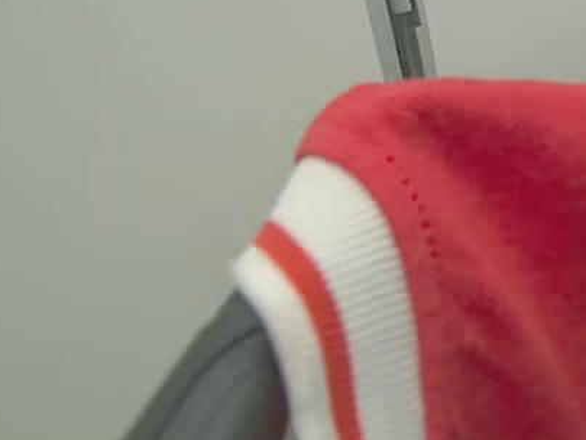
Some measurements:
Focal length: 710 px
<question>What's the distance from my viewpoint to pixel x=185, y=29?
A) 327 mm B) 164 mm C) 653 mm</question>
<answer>C</answer>
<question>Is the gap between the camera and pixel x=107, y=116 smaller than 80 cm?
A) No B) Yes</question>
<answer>B</answer>
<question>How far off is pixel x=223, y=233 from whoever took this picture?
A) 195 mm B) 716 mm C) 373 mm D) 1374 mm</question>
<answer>B</answer>
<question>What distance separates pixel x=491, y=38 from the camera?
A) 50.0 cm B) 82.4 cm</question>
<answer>B</answer>
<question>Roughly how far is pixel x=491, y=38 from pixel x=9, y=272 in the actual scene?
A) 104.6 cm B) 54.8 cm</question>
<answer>B</answer>
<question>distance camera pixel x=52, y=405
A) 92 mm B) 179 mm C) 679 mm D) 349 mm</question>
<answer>C</answer>
